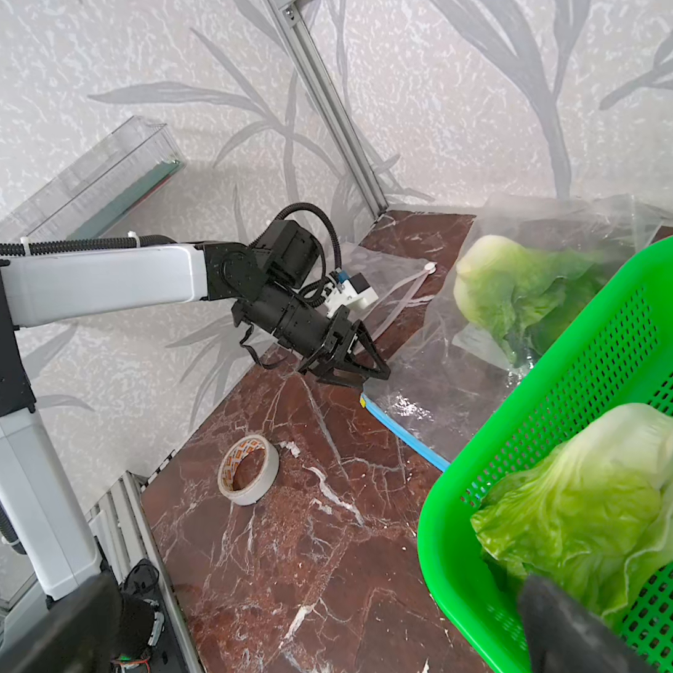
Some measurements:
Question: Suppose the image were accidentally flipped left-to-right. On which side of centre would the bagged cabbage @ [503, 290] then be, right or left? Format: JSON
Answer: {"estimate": "left"}

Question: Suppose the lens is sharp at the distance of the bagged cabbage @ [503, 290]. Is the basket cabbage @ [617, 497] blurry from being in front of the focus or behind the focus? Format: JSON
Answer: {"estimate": "in front of the focus"}

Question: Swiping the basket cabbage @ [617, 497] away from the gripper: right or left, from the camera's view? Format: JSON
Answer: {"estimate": "right"}

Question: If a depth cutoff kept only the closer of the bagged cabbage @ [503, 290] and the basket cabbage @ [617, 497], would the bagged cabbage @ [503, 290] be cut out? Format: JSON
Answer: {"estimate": "yes"}

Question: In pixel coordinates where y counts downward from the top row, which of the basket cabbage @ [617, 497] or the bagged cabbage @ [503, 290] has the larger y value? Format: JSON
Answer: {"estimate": "the basket cabbage"}

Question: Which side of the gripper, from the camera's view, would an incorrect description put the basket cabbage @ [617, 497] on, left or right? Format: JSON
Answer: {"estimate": "left"}

